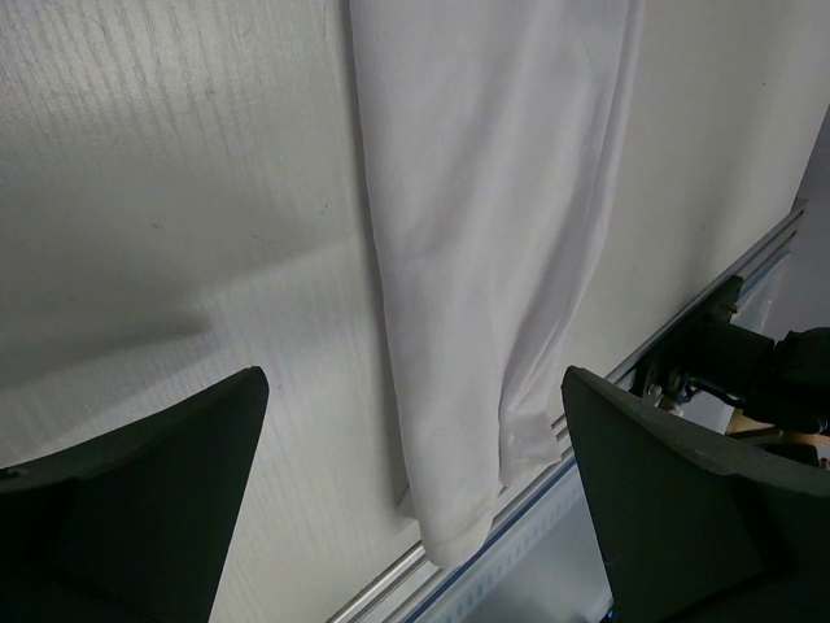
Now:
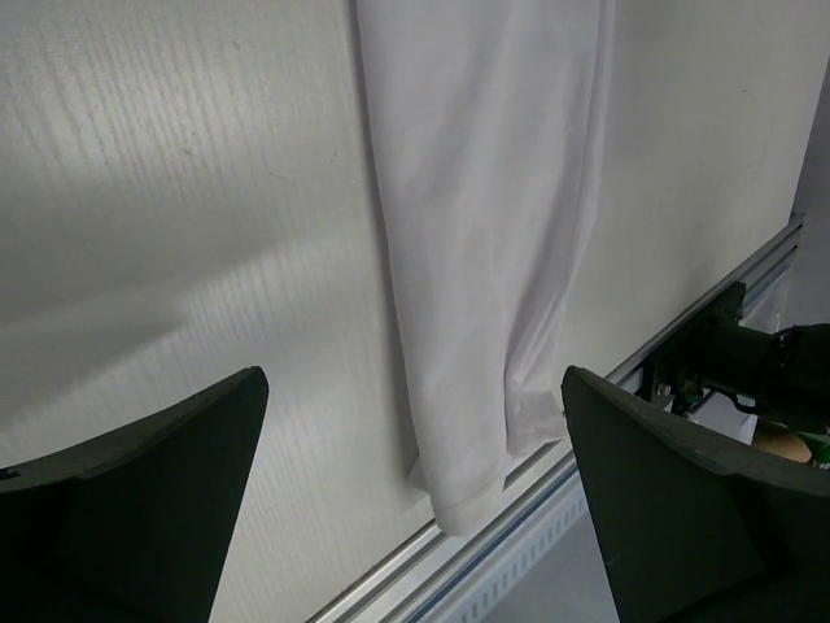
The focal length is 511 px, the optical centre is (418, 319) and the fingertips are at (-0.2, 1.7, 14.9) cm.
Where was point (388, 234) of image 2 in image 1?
[383, 288]
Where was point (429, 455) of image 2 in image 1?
[421, 497]
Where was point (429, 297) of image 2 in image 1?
[426, 349]
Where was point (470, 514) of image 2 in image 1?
[459, 549]
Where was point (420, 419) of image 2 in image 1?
[413, 463]
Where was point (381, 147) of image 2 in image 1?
[379, 203]
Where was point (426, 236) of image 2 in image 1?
[424, 289]
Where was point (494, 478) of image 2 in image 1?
[485, 510]
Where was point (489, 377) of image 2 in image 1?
[484, 413]
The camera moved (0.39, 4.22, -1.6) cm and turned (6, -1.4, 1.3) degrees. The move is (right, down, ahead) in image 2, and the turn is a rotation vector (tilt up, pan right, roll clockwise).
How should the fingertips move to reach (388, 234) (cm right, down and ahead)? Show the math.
Same point in image 1: (383, 288)
Lens distortion: small
Corrected for the turn = (383, 288) rotated by (-6, 1.4, -1.3) degrees = (395, 342)
Shift in y = 342 − 234 = 108 px
Pixels from centre = 342 − 319 = 23 px
Depth = (focal length × move down − pixels from centre × move ahead) ÷ shift = (511 × 4.22 − 23 × (-1.6)) ÷ 108 = (2156.42 − (-36.8)) ÷ 108 = 2193.22 ÷ 108 = 20.3 cm
Right of the camera = (x − centre x) × depth ÷ focal length = (388 − 418) × 20.3 ÷ 511 = -1.2 cm
Down from the camera = (y − centre y) × depth ÷ focal length = (234 − 319) × 20.3 ÷ 511 = -3.4 cm
Offset = (right, down, depth) − fingertips = (-1.2, -3.4, 20.3) − (-0.2, 1.7, 14.9) = (-1.0, -5.1, 5.4) cm
Between the fingers? no
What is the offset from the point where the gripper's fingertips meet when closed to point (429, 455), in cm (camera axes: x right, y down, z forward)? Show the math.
Same point in image 1: (421, 497)
Lens distortion: small
Corrected for the turn = (421, 497) rotated by (-6, 1.4, -1.3) degrees = (439, 559)
Shift in y = 559 − 455 = 104 px
Pixels from centre = 559 − 319 = 240 px
Depth = (focal length × move down − pixels from centre × move ahead) ÷ shift = (511 × 4.22 − 240 × (-1.6)) ÷ 104 = (2156.42 − (-384)) ÷ 104 = 2540.42 ÷ 104 = 24.4 cm
Right of the camera = (x − centre x) × depth ÷ focal length = (429 − 418) × 24.4 ÷ 511 = 0.5 cm
Down from the camera = (y − centre y) × depth ÷ focal length = (455 − 319) × 24.4 ÷ 511 = 6.5 cm
Offset = (right, down, depth) − fingertips = (0.5, 6.5, 24.4) − (-0.2, 1.7, 14.9) = (0.7, 4.8, 9.5) cm
Between the fingers? no
